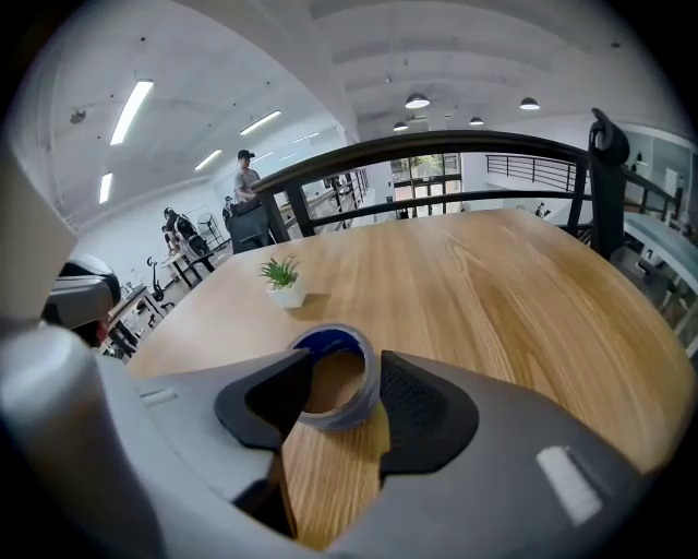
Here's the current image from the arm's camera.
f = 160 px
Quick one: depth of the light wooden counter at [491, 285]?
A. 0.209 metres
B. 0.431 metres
A
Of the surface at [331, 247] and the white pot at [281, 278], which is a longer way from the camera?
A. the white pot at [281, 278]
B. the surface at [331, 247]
B
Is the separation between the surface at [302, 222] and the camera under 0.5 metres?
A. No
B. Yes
A
